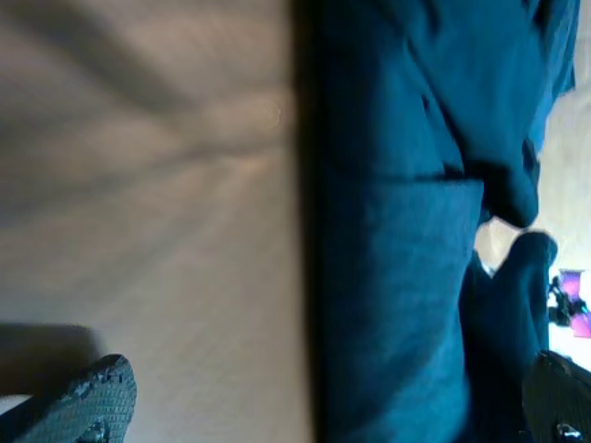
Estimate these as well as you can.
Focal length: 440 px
In this picture, how far from the camera is the point at (x=159, y=39)? [cm] No need to be exact. Answer: Roughly 11cm
Is the point at (x=189, y=6) located more distant from the camera compared to the point at (x=358, y=33)? Answer: Nope
Distance, the point at (x=282, y=26) to the point at (x=159, y=39)? [cm] No need to be exact. Answer: Roughly 6cm
Does the point at (x=391, y=199) fall at a range of less than 21cm from the camera? Answer: Yep
distance from the point at (x=358, y=33) to the point at (x=481, y=95)? [cm] No need to be exact. Answer: Roughly 6cm
is the point at (x=395, y=122) further away than 30cm from cam Answer: Nope
What distance is there between the point at (x=395, y=122) and the point at (x=189, y=6)? [cm] No need to be exact. Answer: Roughly 8cm
